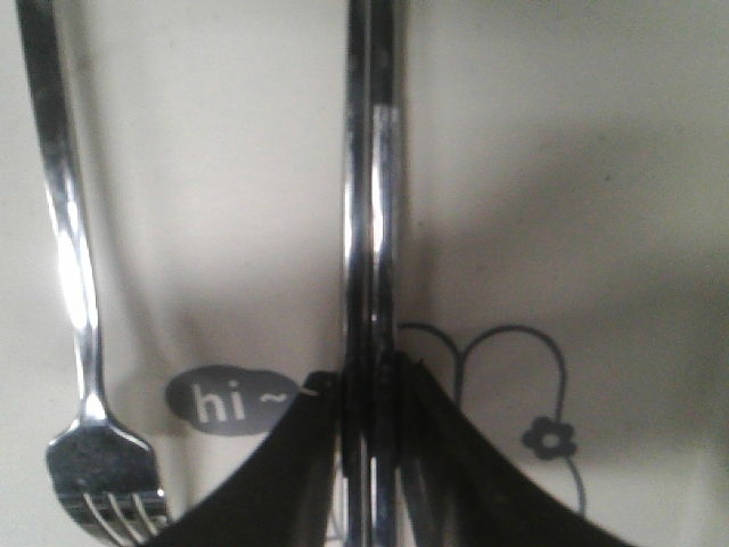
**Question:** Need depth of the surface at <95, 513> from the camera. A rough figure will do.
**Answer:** 122mm.

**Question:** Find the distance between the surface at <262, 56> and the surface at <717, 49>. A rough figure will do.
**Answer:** 83mm.

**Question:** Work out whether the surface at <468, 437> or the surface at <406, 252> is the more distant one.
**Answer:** The surface at <406, 252>.

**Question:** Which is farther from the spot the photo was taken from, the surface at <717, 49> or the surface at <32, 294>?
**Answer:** The surface at <32, 294>.

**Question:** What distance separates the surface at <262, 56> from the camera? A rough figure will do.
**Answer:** 106mm.

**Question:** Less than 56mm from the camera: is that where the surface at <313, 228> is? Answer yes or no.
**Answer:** No.

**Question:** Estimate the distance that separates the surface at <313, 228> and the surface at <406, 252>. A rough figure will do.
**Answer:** 20mm.

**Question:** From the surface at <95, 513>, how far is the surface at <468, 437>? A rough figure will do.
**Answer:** 87mm.

